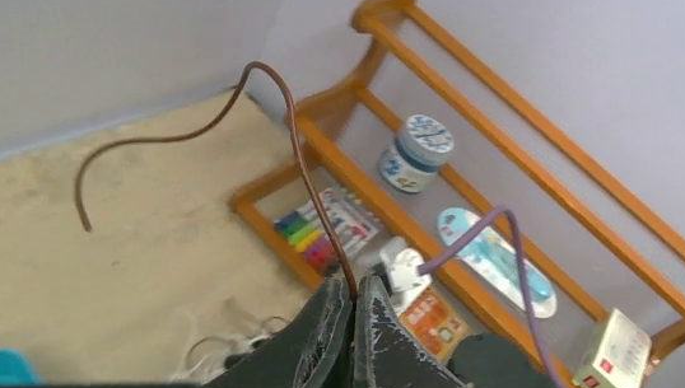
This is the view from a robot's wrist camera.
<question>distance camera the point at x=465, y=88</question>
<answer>It's roughly 63.0 centimeters from the lens.</answer>
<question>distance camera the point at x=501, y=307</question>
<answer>It's roughly 57.3 centimeters from the lens.</answer>
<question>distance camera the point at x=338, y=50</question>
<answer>It's roughly 78.5 centimeters from the lens.</answer>
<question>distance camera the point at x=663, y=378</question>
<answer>It's roughly 64.7 centimeters from the lens.</answer>
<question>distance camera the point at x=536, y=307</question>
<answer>It's roughly 59.6 centimeters from the lens.</answer>
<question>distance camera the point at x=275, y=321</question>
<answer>It's roughly 64.6 centimeters from the lens.</answer>
